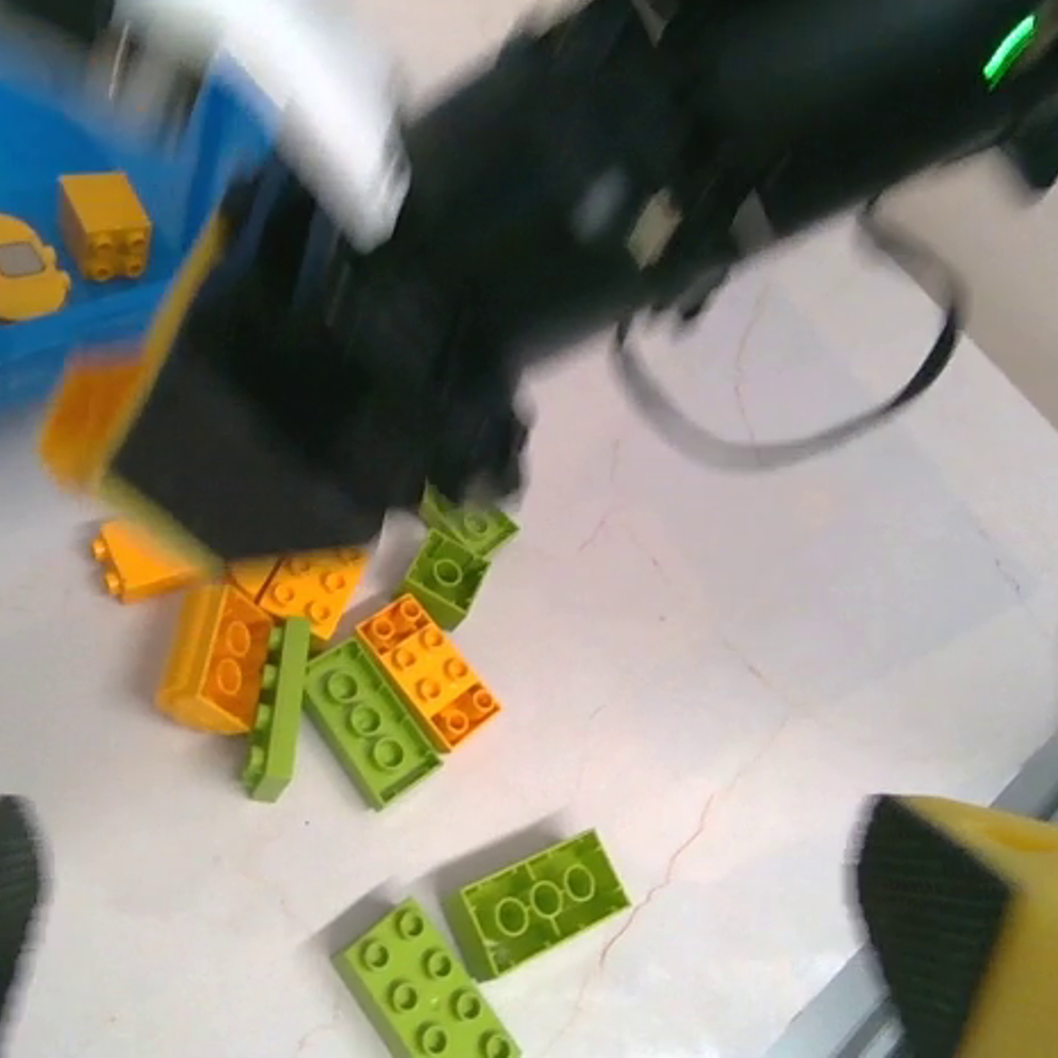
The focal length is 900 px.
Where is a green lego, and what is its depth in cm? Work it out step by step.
Location: (535, 904)
Edges: (457, 944), (610, 867)
Size in pixels = √((610 - 457)² + (944 - 867)²) = 171 px
Real size ≈ 6.7 cm
Depth = focal length · real size / size in pixels = 900 · 6.7 / 171 = 35.3 cm
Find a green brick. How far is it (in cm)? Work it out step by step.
Location: (360, 715)
Edges: (320, 656), (408, 785)
Size in pixels = √((408 - 320)² + (785 - 656)²) = 156 px
Real size ≈ 6.2 cm
Depth = focal length · real size / size in pixels = 900 · 6.2 / 156 = 35.8 cm
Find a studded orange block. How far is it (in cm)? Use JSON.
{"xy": [224, 635], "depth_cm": 33.3}
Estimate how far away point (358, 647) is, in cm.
36.6
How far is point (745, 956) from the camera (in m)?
0.368
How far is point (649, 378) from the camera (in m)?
0.549
